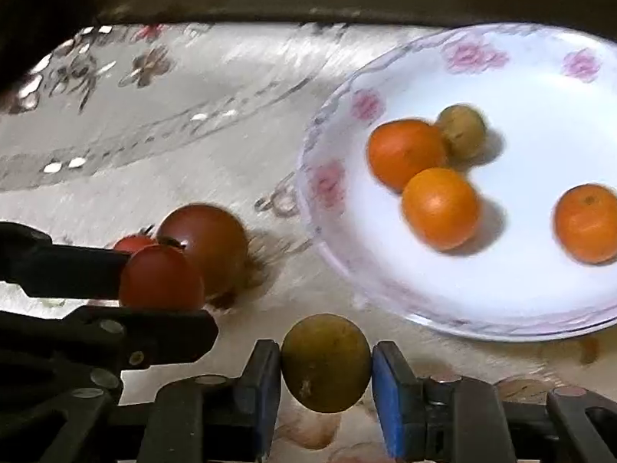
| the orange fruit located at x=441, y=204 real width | 0.033 metres |
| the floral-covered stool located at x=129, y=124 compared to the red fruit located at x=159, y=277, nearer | The red fruit |
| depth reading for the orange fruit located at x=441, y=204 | 0.215 metres |
